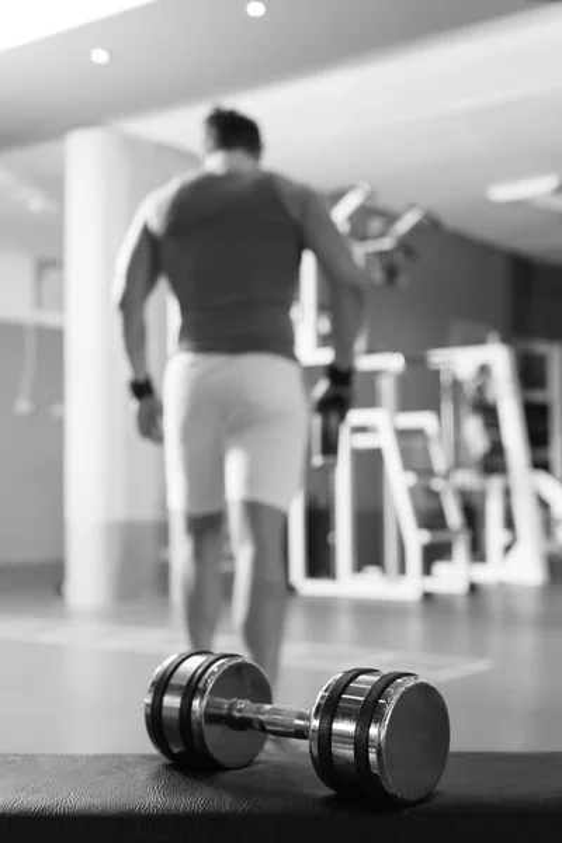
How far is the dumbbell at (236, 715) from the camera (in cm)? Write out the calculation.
Endpoints: (144, 711), (449, 744)
Actual size ≈ 36.0 cm
Apparent size = sqrt((449 - 144)^2 + (744 - 711)^2) = 307 px
Focal length ≈ 1120 px
Depth = focal length * actual size / apparent size = 1120 * 36.0 / 307 = 131.3 cm
